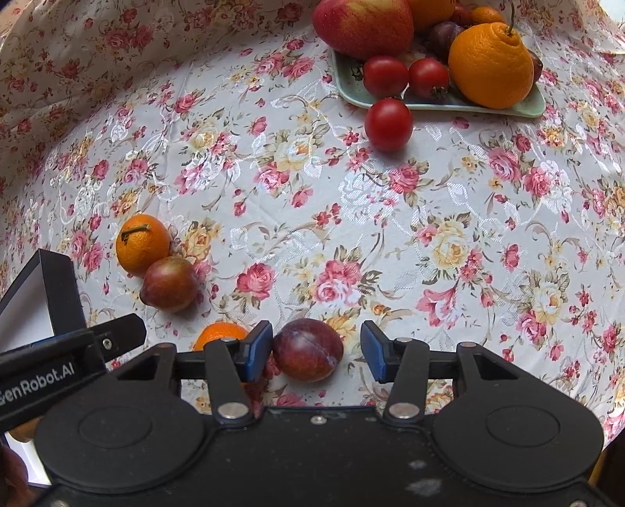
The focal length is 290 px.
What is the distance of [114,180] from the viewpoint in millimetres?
207

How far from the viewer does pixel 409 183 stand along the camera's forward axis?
178mm

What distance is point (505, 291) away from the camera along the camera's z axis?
0.158 metres

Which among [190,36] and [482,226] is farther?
[190,36]

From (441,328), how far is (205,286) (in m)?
0.150

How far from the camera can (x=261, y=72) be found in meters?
0.206

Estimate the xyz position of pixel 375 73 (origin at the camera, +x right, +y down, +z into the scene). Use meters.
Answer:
(0.038, -0.125, 0.170)

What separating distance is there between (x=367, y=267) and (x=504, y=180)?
0.117 metres

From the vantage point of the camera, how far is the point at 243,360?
0.308 ft

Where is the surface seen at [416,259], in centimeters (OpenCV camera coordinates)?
(5.7, 0.2, 16.9)

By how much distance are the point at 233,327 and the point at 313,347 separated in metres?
0.053

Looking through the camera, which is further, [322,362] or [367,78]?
[367,78]

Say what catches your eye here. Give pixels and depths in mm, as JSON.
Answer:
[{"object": "floral-clothed table", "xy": [390, 234], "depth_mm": 173}, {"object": "dark red round plum", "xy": [307, 349], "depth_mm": 124}]

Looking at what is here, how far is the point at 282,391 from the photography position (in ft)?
0.534

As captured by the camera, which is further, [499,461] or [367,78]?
[367,78]

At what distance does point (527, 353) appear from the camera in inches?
5.85

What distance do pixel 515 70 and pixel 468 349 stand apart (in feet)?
0.595

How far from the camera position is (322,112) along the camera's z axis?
195mm
